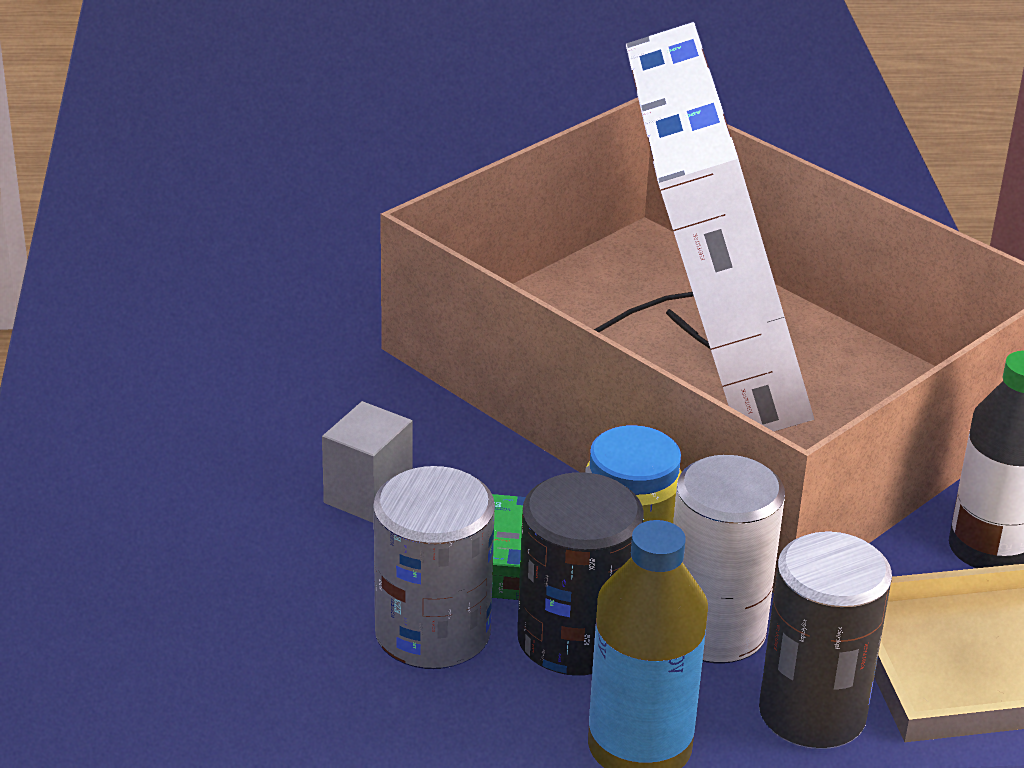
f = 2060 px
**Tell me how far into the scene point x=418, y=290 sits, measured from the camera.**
1.52 m.

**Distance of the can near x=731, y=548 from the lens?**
1.25 m.

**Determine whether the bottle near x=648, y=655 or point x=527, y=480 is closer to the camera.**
The bottle near x=648, y=655.

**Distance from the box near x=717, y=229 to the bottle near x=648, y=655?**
0.31 m.

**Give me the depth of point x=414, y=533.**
1.23 m.

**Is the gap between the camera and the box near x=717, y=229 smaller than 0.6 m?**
Nope.

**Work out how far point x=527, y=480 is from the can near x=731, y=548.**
0.24 m.

